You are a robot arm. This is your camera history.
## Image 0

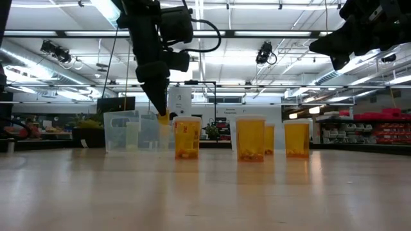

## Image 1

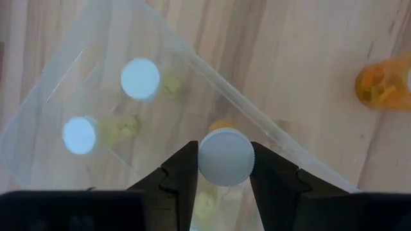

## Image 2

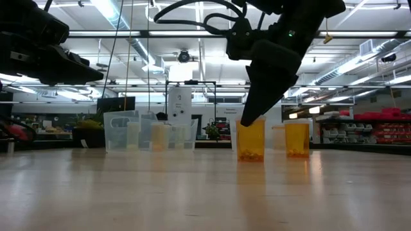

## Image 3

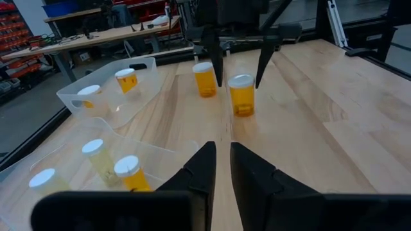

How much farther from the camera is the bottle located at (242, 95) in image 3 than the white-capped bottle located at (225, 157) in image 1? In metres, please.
0.253 meters.

